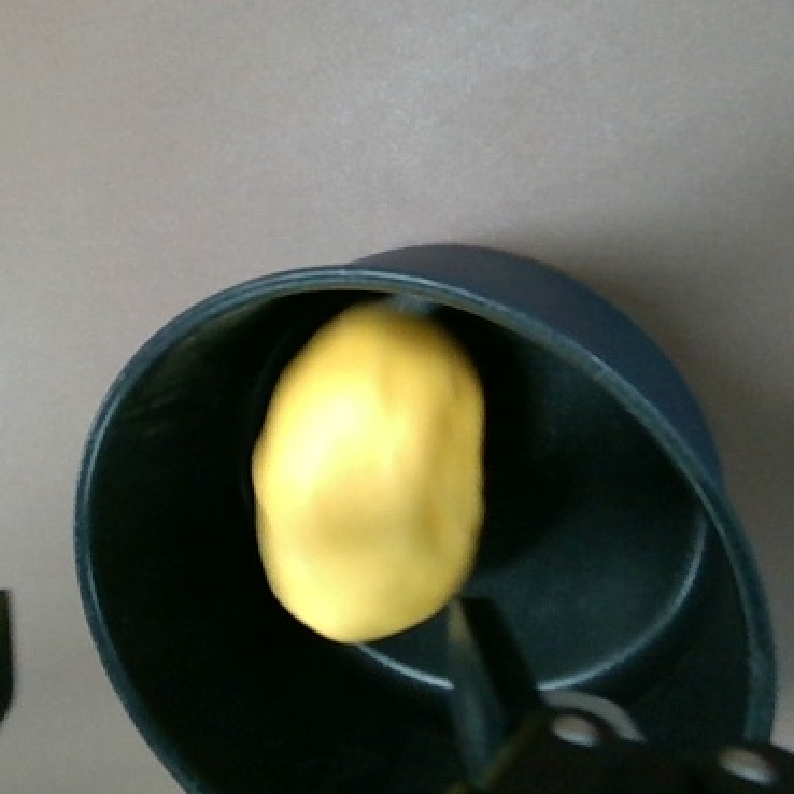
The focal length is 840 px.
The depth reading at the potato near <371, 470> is 7.7 inches.
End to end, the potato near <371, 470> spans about 3.3 inches.
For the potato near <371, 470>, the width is 2.3 inches.
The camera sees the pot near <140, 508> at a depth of 9.5 inches.
